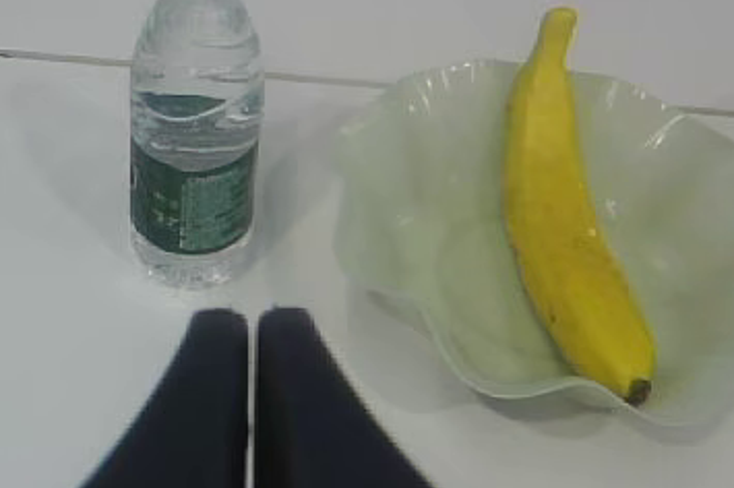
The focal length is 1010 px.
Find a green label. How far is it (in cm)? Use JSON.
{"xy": [187, 211], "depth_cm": 43.7}
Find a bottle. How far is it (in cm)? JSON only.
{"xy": [197, 75], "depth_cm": 40.4}
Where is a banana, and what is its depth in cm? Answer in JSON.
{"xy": [573, 278], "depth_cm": 44.7}
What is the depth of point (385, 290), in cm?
42.4
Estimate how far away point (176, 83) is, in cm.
40.6
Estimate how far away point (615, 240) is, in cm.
51.1
